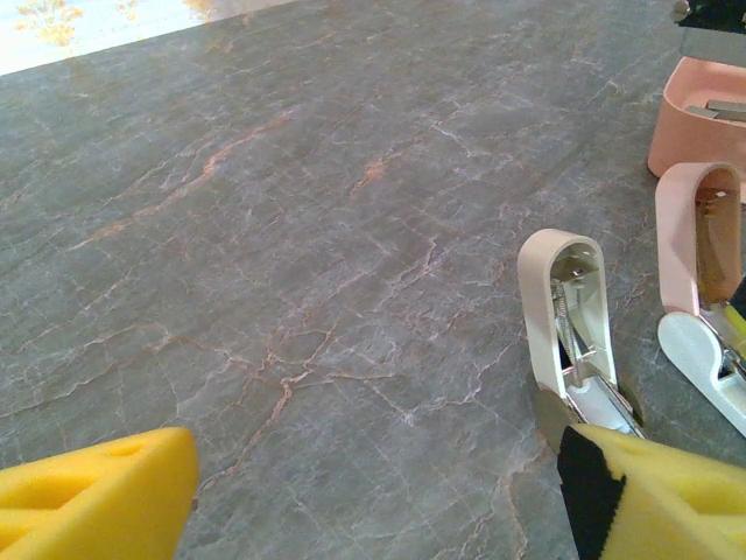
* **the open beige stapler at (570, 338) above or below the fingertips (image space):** Above.
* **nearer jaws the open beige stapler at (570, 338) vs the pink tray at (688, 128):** The open beige stapler.
